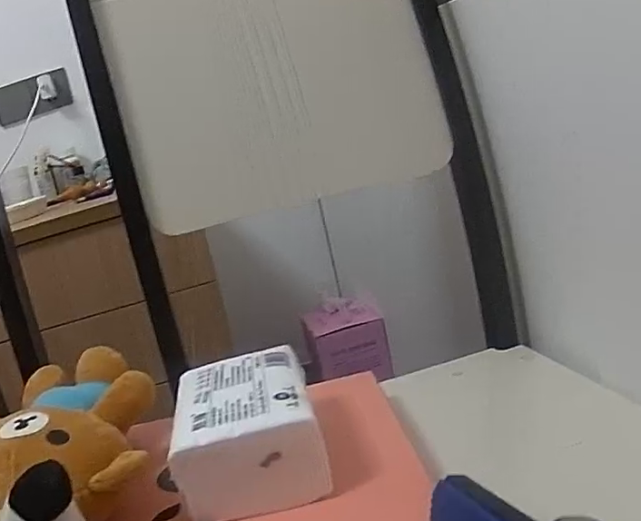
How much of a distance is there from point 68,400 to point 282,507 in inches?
7.42

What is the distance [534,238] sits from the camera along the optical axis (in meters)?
0.610

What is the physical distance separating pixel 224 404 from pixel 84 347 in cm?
73.2

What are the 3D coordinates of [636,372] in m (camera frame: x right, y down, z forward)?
(0.249, 0.080, 0.483)

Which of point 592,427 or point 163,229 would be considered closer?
point 592,427

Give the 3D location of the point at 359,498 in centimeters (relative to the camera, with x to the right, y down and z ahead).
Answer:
(2.6, 14.0, 38.5)

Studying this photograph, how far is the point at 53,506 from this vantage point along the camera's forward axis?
0.971 feet

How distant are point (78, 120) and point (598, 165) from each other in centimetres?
121.3

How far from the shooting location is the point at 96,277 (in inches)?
41.49

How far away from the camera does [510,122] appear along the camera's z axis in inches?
23.69

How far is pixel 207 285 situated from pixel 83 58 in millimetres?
578

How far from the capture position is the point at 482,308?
0.682 m

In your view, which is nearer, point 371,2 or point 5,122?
point 371,2

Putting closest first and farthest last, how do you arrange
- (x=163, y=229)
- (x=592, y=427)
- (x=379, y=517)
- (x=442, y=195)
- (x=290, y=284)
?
(x=379, y=517)
(x=592, y=427)
(x=163, y=229)
(x=442, y=195)
(x=290, y=284)

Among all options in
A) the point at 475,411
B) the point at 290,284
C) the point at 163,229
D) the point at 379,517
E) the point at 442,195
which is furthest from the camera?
the point at 290,284

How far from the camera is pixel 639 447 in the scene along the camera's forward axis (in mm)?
423

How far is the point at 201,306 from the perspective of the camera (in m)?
1.107

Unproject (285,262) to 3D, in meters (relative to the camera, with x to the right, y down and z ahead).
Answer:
(-0.081, 0.005, 1.576)

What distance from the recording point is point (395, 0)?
63.0 cm

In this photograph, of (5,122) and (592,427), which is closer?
(592,427)

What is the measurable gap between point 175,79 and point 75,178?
875mm

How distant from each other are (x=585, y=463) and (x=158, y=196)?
1.368 ft

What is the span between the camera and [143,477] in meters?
0.457
